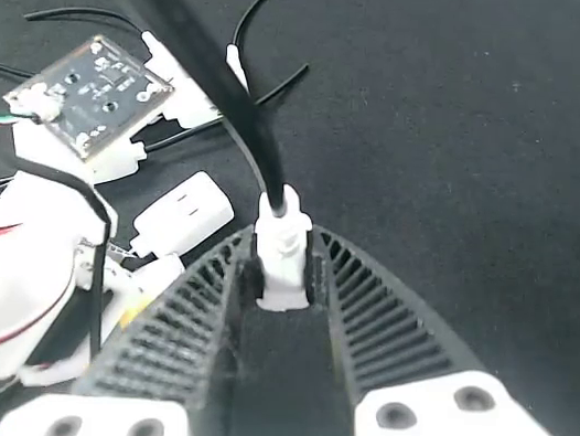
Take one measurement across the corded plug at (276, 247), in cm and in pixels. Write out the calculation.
Real size ≈ 1.2 cm
Edge pixels: (257, 247), (307, 247)
Size in the image = 307 - 257 = 50 px
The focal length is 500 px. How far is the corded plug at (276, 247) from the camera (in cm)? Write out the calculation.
Distance = focal length × real size / size in the image = 500 × 1.2 / 50 = 12.0 cm
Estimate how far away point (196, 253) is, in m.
0.281
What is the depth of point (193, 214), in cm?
27.5
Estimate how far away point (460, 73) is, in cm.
33.9
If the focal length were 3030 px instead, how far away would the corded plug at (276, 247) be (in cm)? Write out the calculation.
Distance = focal length × real size / size in the image = 3030 × 1.2 / 50 = 72.7 cm
